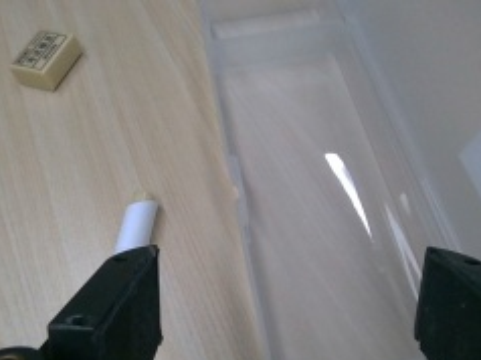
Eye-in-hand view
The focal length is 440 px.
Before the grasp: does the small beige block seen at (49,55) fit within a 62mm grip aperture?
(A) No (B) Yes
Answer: (B) Yes
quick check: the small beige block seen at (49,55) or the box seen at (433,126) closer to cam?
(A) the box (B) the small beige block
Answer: (A) the box
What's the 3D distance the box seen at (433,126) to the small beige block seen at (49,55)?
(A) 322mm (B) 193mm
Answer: (B) 193mm
